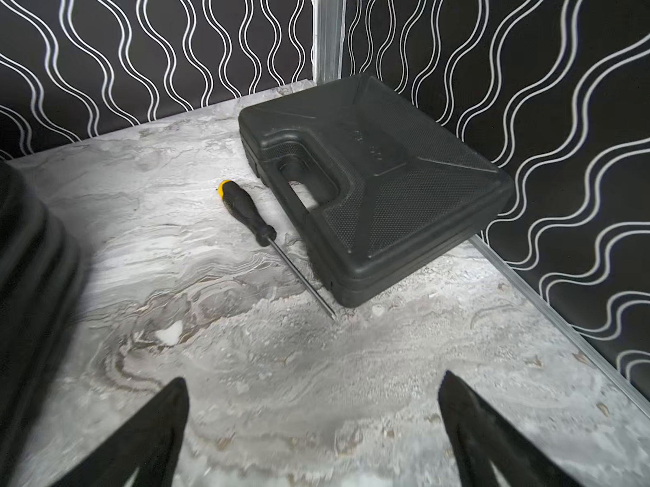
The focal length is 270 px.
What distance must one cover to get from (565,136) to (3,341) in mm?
428

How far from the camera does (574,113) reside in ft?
0.71

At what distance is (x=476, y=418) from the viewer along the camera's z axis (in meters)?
0.08

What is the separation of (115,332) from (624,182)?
0.41 metres

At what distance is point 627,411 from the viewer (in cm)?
20.6

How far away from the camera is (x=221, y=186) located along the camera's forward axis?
11.35 inches

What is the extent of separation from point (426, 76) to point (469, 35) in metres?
0.06

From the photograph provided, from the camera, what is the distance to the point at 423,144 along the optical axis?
0.28 m

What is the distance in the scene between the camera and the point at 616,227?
0.22 m

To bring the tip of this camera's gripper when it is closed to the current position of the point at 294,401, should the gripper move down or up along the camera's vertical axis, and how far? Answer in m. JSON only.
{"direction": "down", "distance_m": 0.058}

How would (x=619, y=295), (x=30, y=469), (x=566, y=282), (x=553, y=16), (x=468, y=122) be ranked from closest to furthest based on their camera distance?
(x=30, y=469) < (x=553, y=16) < (x=619, y=295) < (x=566, y=282) < (x=468, y=122)

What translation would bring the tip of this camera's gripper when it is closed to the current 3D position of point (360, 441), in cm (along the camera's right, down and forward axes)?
(2.5, 7.7, 9.3)

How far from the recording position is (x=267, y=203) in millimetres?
309

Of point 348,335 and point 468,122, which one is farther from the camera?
point 468,122

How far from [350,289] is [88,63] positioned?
0.43 metres

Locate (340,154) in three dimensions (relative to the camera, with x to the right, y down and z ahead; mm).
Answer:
(15, -82, 267)

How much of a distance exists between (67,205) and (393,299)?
36.0 centimetres

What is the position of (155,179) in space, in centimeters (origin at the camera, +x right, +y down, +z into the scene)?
(-20.3, -7.1, 32.3)

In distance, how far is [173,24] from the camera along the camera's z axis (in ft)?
1.20

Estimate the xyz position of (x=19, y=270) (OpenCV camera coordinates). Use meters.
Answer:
(-0.210, 0.017, 0.183)

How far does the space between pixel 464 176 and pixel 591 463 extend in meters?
0.21

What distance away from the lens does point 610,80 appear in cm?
19.4

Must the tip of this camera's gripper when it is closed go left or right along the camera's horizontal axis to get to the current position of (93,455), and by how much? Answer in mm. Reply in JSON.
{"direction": "left", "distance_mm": 52}

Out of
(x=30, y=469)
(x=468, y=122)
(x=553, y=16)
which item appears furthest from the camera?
(x=468, y=122)

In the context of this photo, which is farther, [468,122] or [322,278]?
[468,122]

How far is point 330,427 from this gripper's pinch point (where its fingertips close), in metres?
0.12
